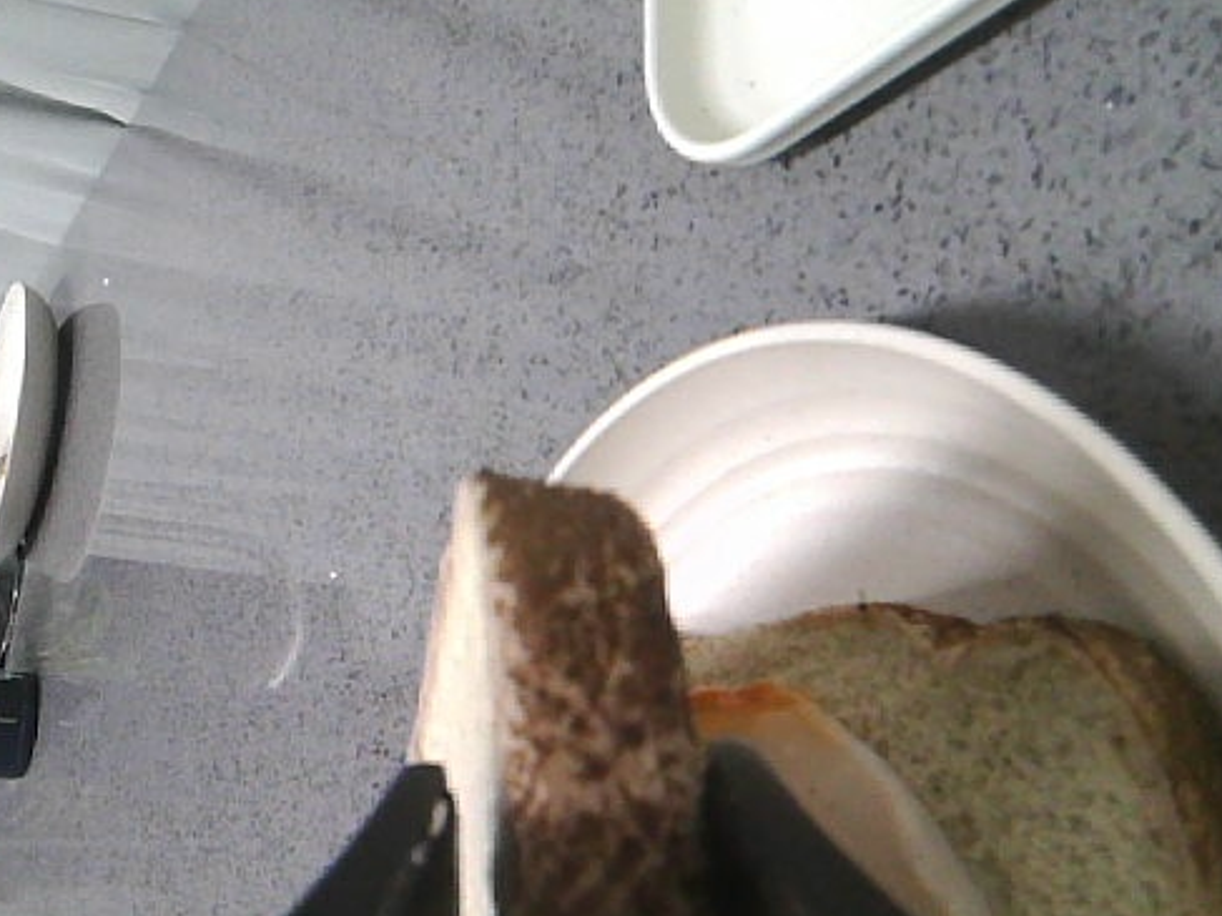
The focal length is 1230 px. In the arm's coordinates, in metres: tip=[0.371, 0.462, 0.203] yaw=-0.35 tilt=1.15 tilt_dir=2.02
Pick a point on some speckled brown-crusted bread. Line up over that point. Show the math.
Speckled brown-crusted bread: pixel (1075, 771)
Spot straight below the gripper: (1021, 862)
Error right in the image ≈ 0.010 m
Error up in the image ≈ 0.009 m
Image right, in the arm's axes = (cos(yaw), sin(yaw)) = (cos(-0.35), sin(-0.35)) = (0.939, -0.343)
Image up, in the arm's axes = (-sin(yaw), cos(yaw)) = (0.343, 0.939)
Move = error right × image right + error up × image up = 0.010 × (0.939, -0.343) + 0.009 × (0.343, 0.939) = (0.012, 0.005) m
Goal = tip + move = (0.371, 0.462) + (0.012, 0.005) = (0.383, 0.467) m
Length of the move = √(0.012² + 0.005²) = 0.013 m
Lined up already (within 0.02 m)? 0.013 < 0.02, so yes
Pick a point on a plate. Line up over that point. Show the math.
Plate: pixel (806, 465)
Spot straight below the gripper: (1021, 862)
Error right in the image ≈ -0.037 m
Error up in the image ≈ 0.064 m
Image right, in the arm's axes = (cos(yaw), sin(yaw)) = (cos(-0.35), sin(-0.35)) = (0.939, -0.343)
Image up, in the arm's axes = (-sin(yaw), cos(yaw)) = (0.343, 0.939)
Move = error right × image right + error up × image up = -0.037 × (0.939, -0.343) + 0.064 × (0.343, 0.939) = (-0.013, 0.073) m
Goal = tip + move = (0.371, 0.462) + (-0.013, 0.073) = (0.358, 0.535) m
Length of the move = √((-0.013)² + 0.073²) = 0.074 m
Lined up already (within 0.02 m)? 0.074 ≥ 0.02, so no
